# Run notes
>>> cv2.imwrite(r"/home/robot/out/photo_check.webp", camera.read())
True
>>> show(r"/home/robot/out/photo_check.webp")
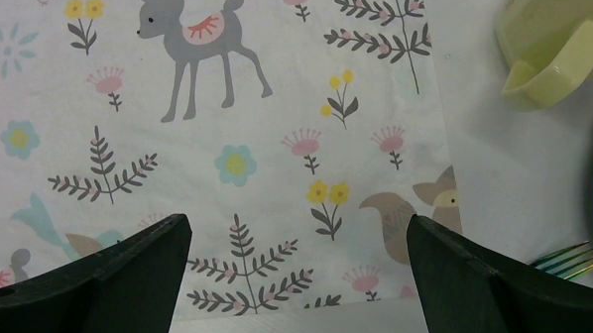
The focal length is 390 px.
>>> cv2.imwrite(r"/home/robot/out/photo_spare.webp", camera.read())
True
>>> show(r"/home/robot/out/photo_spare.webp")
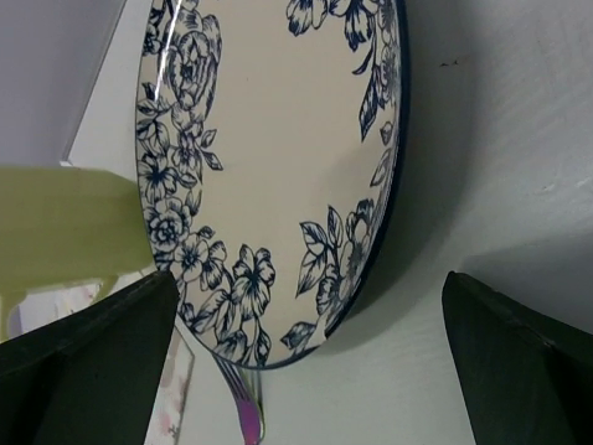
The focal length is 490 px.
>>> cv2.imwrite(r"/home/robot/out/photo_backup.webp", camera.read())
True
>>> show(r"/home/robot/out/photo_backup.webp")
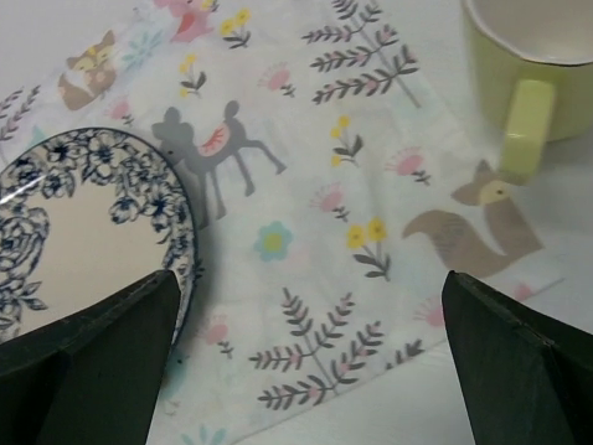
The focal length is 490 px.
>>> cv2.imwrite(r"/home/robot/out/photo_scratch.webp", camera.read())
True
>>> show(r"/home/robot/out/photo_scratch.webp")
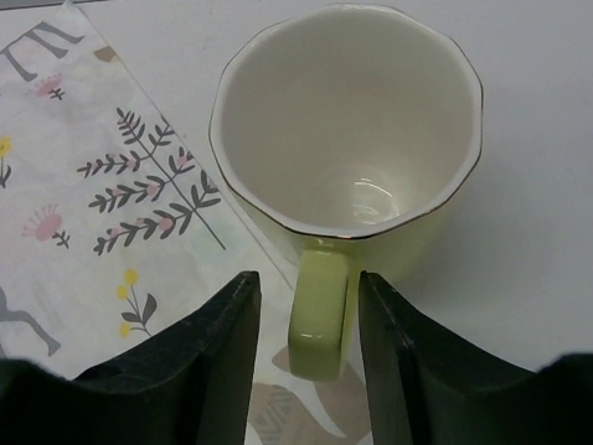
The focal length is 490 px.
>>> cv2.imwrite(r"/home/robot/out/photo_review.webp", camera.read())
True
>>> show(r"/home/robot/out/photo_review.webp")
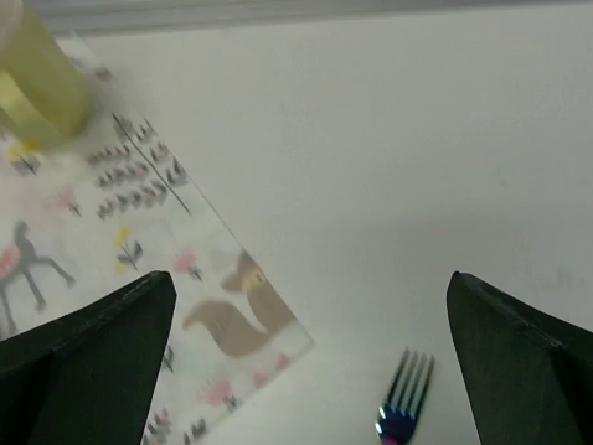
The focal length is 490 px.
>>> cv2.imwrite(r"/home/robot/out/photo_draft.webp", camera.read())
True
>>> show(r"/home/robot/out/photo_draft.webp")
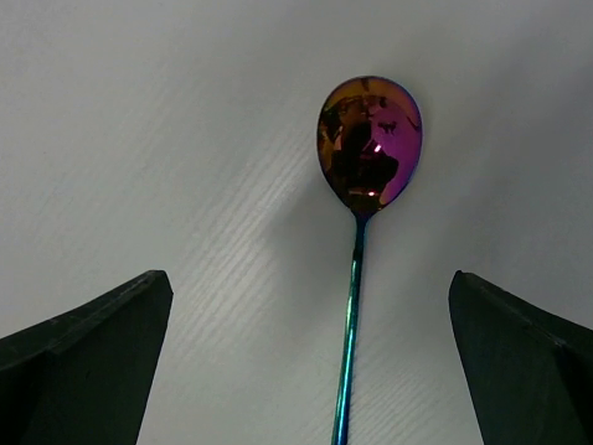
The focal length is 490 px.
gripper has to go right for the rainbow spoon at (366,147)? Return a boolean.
True
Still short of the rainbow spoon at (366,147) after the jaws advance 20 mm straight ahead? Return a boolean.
True
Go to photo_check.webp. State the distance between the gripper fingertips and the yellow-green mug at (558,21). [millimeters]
153 mm
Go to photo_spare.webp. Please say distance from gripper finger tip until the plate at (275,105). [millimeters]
92 mm
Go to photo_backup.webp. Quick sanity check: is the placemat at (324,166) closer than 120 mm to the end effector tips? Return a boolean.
False
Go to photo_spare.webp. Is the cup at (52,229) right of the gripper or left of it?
Left
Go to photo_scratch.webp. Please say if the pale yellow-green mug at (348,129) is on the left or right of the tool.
Right
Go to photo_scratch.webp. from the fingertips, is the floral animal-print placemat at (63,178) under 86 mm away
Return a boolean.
False
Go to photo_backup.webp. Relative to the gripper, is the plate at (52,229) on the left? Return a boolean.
True
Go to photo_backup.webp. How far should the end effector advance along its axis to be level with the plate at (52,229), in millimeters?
149 mm
